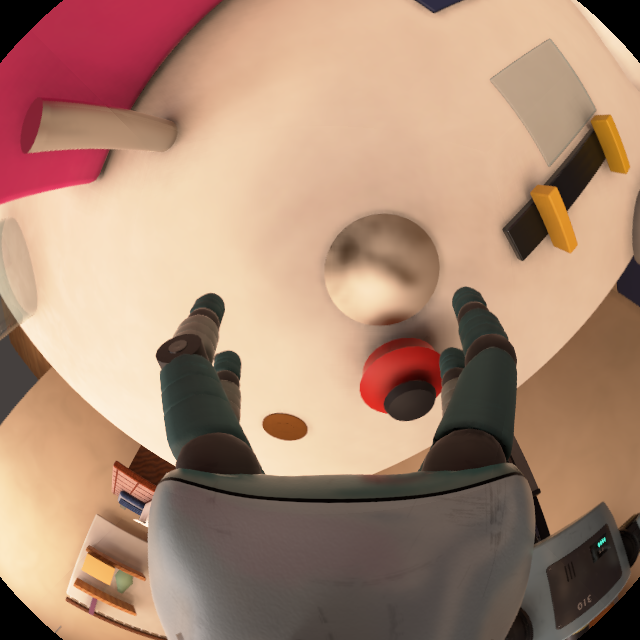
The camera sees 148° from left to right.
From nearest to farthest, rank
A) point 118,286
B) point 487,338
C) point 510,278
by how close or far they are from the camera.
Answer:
point 487,338 < point 510,278 < point 118,286

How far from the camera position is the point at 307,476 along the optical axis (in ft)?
0.127

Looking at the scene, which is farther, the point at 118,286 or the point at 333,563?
the point at 118,286

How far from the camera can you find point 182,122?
126 millimetres

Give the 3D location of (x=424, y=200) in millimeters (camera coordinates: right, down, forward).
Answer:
(75, -86, 152)

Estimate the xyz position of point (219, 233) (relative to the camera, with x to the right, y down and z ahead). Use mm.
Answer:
(-77, -67, 172)

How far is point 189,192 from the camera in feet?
0.509

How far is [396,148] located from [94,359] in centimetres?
44.4

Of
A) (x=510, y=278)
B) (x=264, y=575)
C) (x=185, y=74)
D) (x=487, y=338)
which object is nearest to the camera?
(x=264, y=575)

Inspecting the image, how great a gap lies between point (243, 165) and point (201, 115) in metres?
0.059

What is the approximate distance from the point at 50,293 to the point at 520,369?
645 millimetres

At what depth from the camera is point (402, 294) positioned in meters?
0.186

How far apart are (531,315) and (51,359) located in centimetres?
77.0

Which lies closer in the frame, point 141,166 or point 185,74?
point 185,74

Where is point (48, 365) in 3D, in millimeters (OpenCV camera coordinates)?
(-3369, 565, 1683)

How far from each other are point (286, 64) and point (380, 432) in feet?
1.228

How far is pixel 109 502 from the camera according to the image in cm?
129.2

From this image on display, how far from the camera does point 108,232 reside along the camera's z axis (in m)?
0.169

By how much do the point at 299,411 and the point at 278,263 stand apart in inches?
6.53

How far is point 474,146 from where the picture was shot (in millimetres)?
126

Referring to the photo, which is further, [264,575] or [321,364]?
[321,364]

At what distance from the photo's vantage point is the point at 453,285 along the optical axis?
182 mm

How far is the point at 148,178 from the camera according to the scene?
14.7 cm
